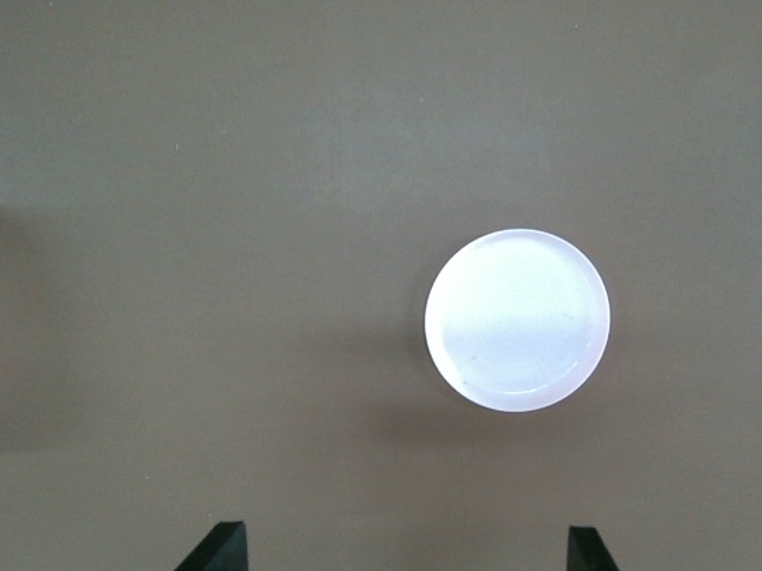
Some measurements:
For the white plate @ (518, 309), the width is 18.4 cm.
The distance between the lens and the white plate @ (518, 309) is 55.5 cm.
